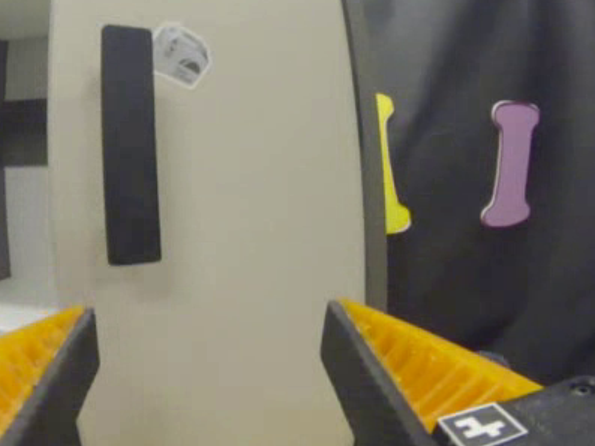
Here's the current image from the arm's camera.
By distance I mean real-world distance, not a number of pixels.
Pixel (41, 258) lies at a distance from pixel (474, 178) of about 79.8 cm.
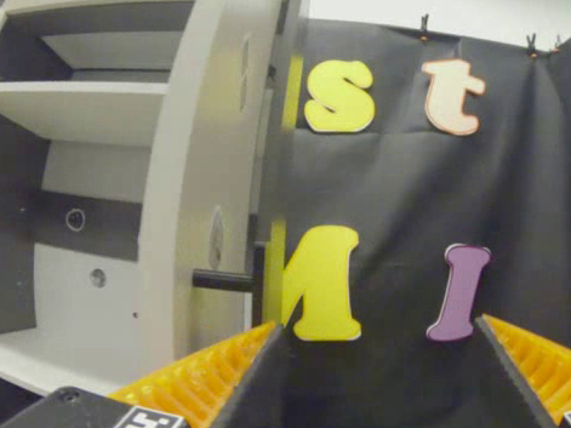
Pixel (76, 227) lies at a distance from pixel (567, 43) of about 139.1 cm.
